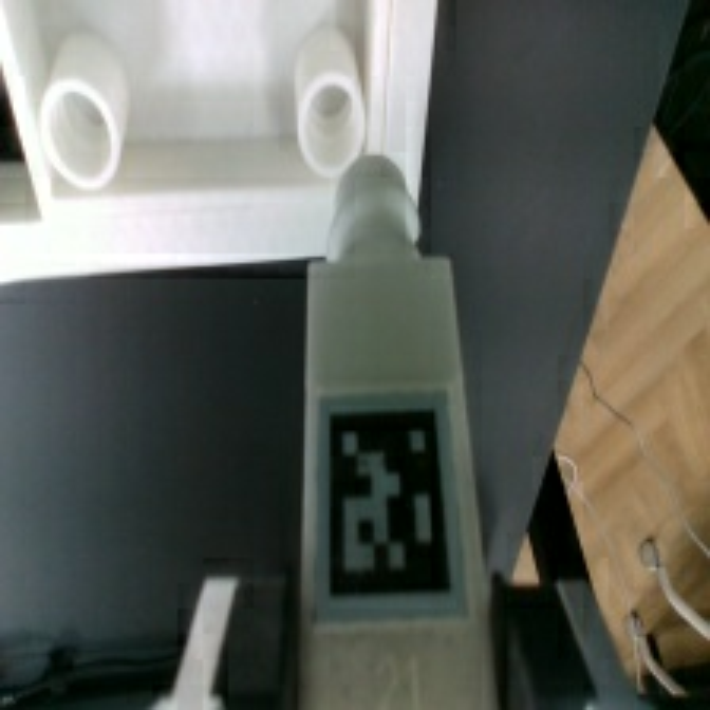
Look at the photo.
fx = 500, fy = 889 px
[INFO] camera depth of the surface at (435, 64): 0.270 metres
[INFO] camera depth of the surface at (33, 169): 0.232 metres
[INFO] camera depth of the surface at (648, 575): 2.215 metres
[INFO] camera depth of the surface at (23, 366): 0.313 metres
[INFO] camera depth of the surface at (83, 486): 0.366 metres
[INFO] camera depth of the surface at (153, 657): 0.478 metres
